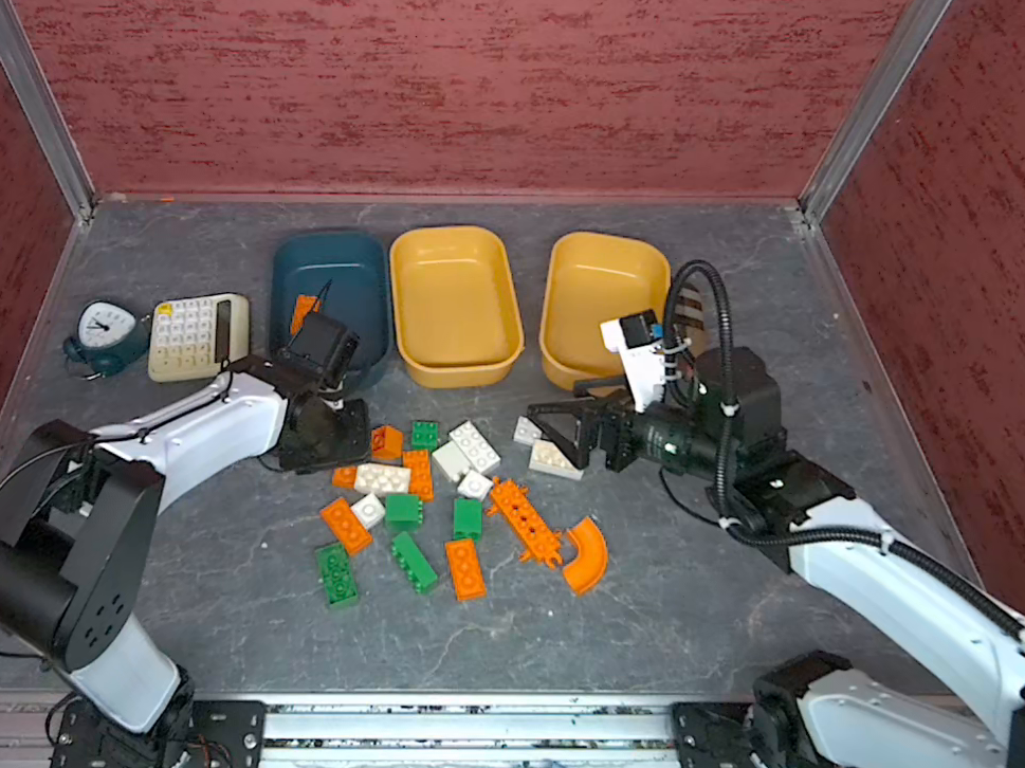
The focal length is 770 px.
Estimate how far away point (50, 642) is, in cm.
45.0
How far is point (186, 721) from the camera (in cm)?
68.2
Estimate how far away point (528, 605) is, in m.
0.84
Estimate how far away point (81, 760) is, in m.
0.74
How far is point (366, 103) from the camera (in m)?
1.13
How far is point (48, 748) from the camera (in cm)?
74.6
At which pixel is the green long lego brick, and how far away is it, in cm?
(415, 563), 85.0 cm
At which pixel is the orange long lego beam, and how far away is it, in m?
(511, 504), 0.904 m
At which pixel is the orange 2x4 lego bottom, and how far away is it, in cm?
(467, 580), 85.2 cm
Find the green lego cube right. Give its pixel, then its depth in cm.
(467, 516), 87.4 cm
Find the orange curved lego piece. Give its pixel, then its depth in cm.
(587, 569), 86.1 cm
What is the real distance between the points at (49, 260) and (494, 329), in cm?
71.4
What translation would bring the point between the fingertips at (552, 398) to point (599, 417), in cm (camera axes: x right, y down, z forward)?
2.7, 0.3, -9.2
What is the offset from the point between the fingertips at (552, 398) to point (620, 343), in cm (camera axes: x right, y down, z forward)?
5.3, -6.5, -7.1
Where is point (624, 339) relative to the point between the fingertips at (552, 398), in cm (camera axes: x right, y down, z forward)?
5.6, -6.9, -7.4
